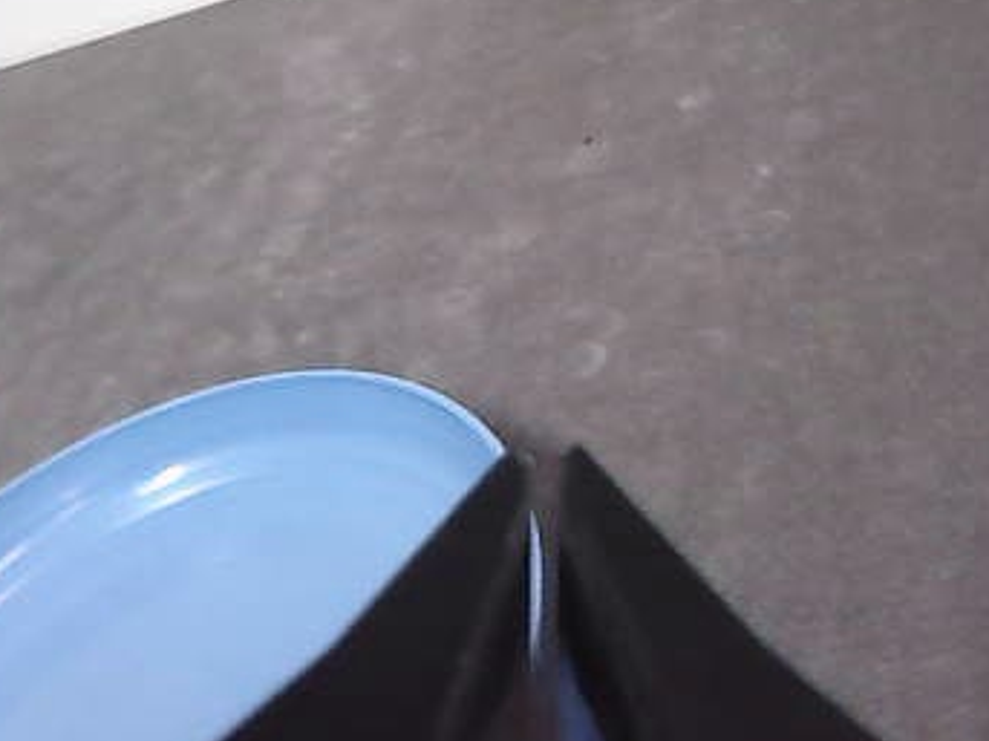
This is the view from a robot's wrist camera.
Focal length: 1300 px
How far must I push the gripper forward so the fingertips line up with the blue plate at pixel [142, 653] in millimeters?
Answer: 153
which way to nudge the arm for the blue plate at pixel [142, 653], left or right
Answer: left
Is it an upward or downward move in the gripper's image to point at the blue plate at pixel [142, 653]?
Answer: down
